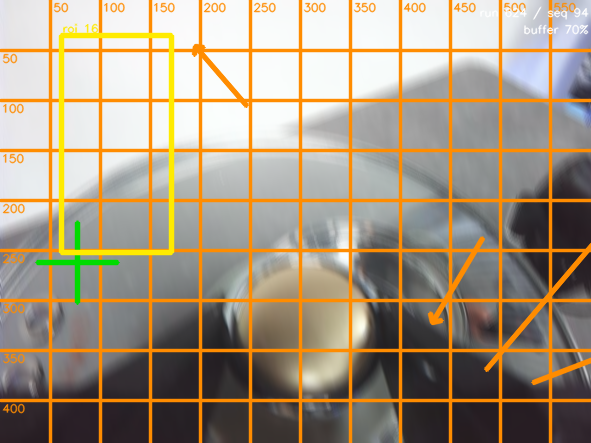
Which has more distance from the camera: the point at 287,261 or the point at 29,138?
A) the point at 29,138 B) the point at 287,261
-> A
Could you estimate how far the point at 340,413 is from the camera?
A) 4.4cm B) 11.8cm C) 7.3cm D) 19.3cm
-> B
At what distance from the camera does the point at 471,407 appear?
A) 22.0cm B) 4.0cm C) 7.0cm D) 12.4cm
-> C
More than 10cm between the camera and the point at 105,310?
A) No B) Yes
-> B
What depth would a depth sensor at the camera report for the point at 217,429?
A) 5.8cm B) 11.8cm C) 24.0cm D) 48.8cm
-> B
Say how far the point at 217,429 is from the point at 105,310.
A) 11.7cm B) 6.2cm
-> A
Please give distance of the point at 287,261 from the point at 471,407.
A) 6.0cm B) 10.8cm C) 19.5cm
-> A
